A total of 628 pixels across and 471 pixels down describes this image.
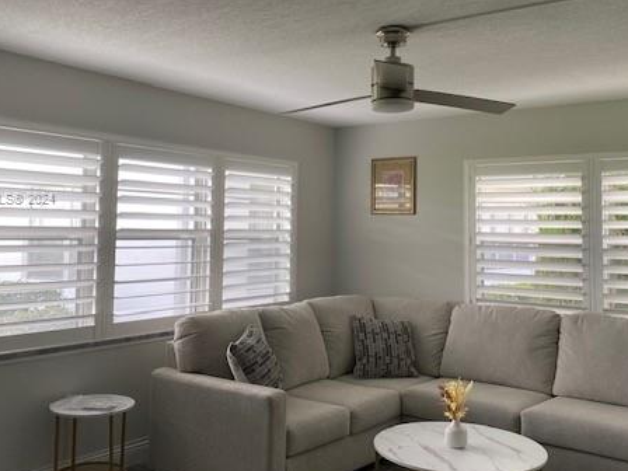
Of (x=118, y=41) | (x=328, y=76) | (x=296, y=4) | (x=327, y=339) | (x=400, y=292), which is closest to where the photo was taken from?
(x=296, y=4)

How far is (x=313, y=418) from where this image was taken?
12.2 feet

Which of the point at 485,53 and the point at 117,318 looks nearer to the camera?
the point at 485,53

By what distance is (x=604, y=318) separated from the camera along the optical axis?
4326mm

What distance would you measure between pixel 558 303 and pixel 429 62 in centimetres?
224

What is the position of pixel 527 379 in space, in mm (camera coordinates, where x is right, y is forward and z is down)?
(1402, 4430, 939)

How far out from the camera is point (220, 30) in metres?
3.09

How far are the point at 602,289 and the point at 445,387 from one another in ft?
6.20

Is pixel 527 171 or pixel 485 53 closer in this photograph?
pixel 485 53

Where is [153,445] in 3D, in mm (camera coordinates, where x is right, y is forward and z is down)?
(-945, 3972, 1229)

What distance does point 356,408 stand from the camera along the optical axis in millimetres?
4028

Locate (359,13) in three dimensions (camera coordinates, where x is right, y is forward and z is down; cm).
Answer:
(20, 282, -96)

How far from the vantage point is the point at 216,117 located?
4.80m

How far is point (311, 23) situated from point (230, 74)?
114cm

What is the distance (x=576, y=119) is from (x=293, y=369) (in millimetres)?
2699

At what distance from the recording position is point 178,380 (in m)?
3.85

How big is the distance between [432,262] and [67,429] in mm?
3026

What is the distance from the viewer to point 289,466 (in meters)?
3.56

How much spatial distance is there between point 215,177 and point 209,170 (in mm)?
71

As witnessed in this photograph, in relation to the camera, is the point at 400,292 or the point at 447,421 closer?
the point at 447,421

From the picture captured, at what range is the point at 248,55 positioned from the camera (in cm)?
354

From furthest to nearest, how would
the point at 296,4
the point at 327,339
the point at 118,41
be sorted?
the point at 327,339 → the point at 118,41 → the point at 296,4

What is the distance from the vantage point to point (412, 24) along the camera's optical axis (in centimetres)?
296
